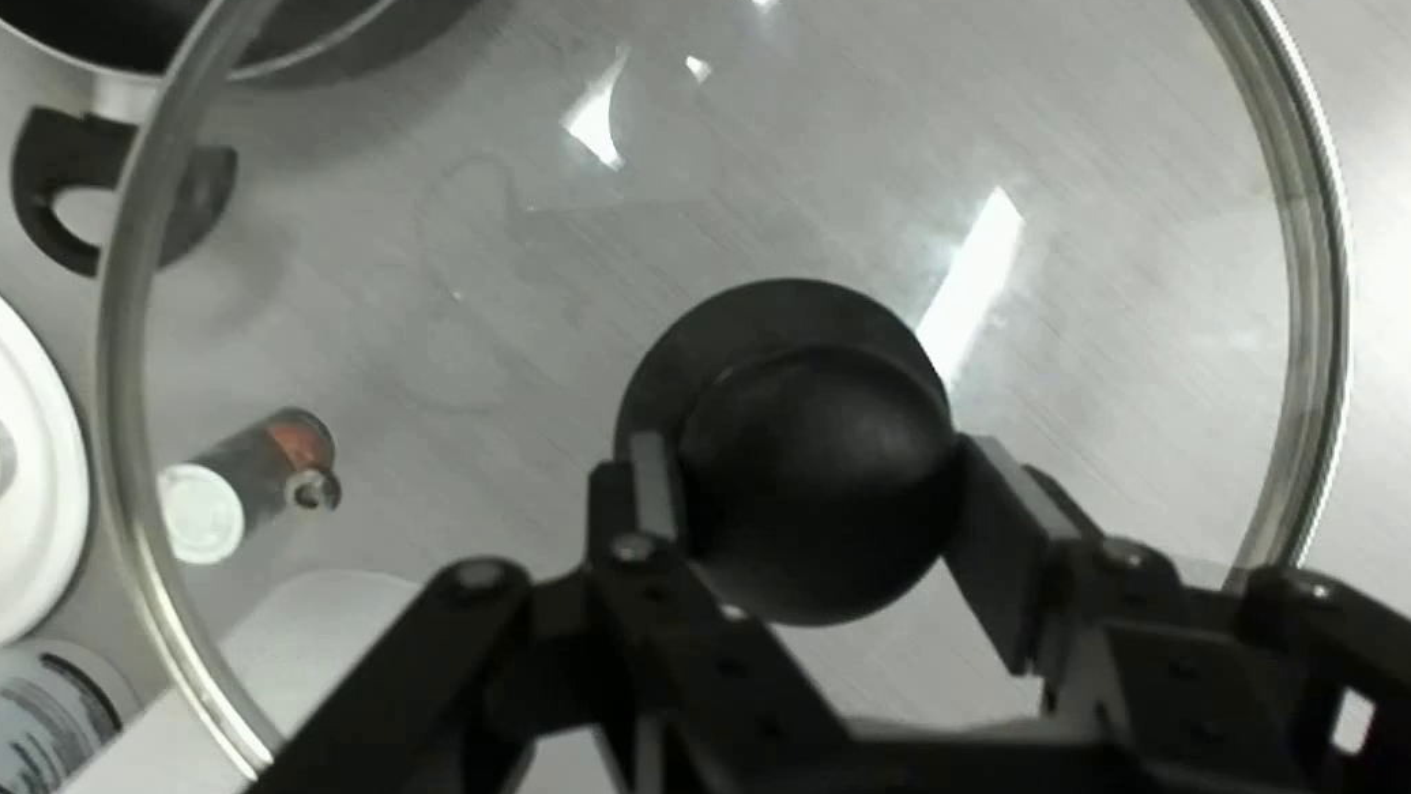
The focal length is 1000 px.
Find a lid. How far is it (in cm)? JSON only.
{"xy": [947, 102], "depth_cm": 40.6}
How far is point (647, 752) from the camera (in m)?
0.10
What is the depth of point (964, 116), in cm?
40.7
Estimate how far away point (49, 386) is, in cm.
49.1
